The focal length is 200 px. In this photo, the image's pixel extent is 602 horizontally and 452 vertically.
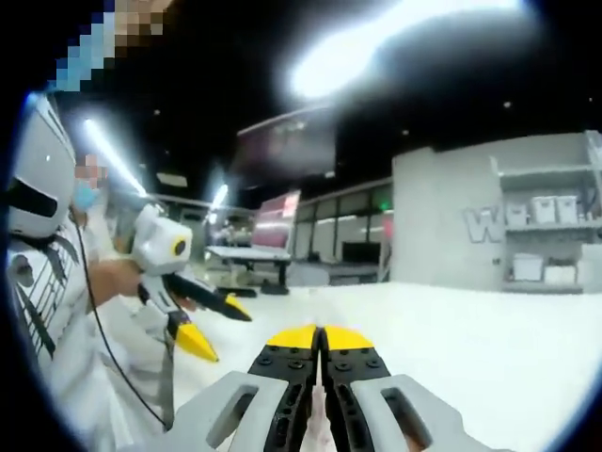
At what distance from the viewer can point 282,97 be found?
6.803 ft

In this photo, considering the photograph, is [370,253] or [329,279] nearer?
[329,279]

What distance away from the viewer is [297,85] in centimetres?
188.7

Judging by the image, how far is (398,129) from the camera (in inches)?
99.62

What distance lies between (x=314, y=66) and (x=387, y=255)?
2.596 metres

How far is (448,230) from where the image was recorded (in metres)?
2.343

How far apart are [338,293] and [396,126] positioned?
274.5 cm

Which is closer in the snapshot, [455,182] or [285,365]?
[285,365]

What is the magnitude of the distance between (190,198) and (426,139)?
5429mm

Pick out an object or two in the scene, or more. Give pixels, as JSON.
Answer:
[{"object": "table", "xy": [489, 348]}]

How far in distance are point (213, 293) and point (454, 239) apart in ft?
9.458

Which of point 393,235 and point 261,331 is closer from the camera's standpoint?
point 261,331

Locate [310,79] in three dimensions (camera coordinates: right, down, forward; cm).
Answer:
(-3.8, -139.7, 139.8)

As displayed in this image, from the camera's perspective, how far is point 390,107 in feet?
7.014

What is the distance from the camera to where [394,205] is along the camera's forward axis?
9.522 ft

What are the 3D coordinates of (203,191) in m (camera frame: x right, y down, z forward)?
(-2.941, -1.126, 4.577)

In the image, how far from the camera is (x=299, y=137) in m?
0.749

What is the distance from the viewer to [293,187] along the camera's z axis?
78.3 cm
